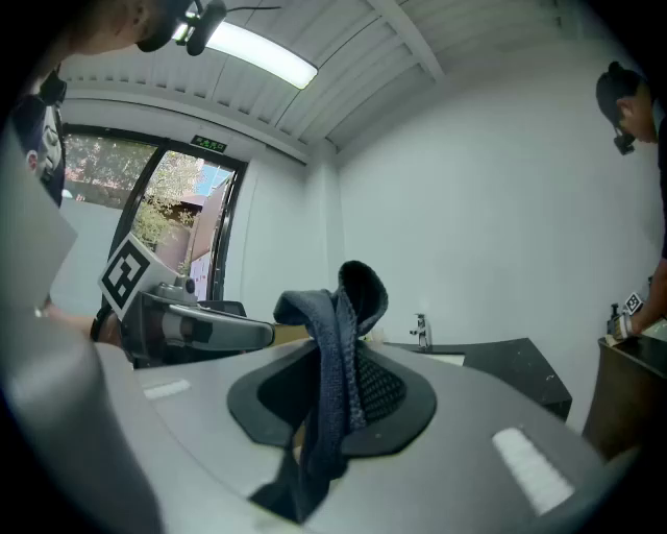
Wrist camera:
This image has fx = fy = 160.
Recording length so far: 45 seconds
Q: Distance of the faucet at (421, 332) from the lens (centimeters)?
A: 67.8
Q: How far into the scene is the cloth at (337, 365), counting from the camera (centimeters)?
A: 8.6
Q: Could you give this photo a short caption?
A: Gripper holding a dark cloth indoors
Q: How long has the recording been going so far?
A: The recording has been going for 45 seconds so far.
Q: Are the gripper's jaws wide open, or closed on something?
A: Closed on something
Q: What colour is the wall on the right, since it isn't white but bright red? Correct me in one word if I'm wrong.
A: White
